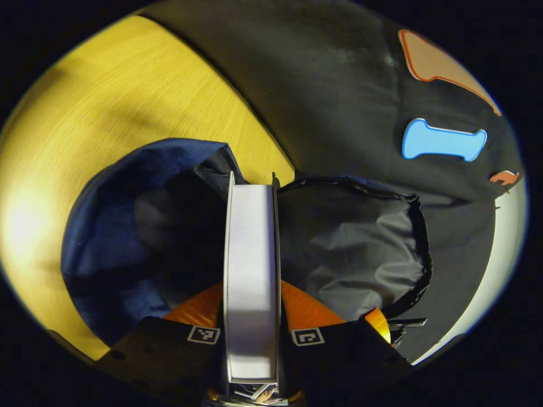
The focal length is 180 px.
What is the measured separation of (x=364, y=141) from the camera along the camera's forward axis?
36.9 centimetres

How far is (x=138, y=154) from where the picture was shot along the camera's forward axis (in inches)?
3.95

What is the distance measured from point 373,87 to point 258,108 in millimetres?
250

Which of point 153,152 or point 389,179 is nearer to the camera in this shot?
point 153,152

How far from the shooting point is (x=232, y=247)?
117mm

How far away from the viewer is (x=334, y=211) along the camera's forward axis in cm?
18.3

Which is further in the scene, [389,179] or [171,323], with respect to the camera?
[389,179]

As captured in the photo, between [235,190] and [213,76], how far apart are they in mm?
292

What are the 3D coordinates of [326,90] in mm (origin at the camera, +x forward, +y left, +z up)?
(253, -103, 228)

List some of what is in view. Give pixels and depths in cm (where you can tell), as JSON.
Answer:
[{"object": "yellow worktop", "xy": [121, 102]}, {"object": "book", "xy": [251, 271], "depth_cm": 11.1}]

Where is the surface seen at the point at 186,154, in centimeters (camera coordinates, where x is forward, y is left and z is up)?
(13.3, 6.9, 4.7)

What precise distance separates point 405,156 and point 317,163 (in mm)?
270

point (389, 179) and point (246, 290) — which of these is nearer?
point (246, 290)

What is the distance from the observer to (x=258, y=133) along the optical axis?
40.2cm

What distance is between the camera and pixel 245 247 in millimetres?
118

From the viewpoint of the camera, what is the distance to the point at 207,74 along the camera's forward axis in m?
0.236

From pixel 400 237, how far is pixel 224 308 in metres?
0.181

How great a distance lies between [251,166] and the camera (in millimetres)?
390
